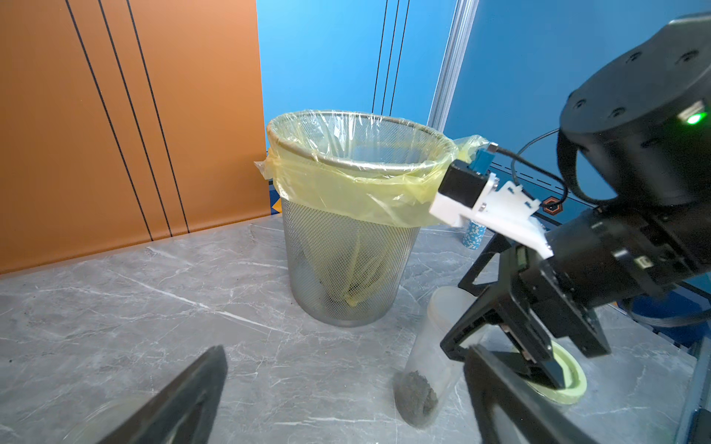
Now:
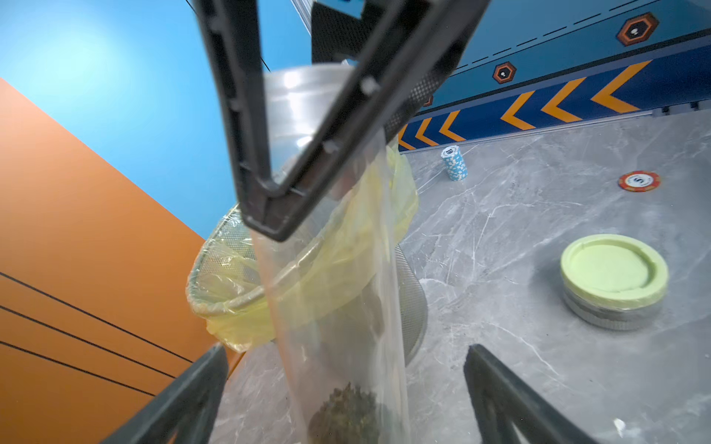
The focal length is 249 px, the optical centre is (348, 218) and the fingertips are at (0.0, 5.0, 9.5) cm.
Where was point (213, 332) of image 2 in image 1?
[272, 165]
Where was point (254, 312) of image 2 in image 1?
[330, 174]
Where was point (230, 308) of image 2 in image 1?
[317, 156]
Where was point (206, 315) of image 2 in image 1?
[288, 148]
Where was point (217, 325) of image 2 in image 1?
[285, 162]
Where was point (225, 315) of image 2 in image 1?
[306, 158]
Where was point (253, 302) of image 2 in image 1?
[336, 166]
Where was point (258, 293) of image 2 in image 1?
[345, 163]
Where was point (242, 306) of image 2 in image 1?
[327, 162]
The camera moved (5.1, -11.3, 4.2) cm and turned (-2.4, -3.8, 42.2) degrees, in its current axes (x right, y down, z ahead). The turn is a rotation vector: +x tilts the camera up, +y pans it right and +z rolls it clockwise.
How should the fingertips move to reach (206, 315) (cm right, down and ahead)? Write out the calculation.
Match in image 1: (288, 148)
Lens distortion: small, but non-square pixels can throw off triangulation
Depth ≈ 23.5 cm
Right of the camera ≈ -13.4 cm
Down from the camera ≈ 8.6 cm
From the fingertips = (right, down, depth) − fingertips = (-13.4, 8.6, 23.5) − (0.0, 5.0, 9.5) = (-13.4, 3.6, 14.0) cm
Between the fingers? no
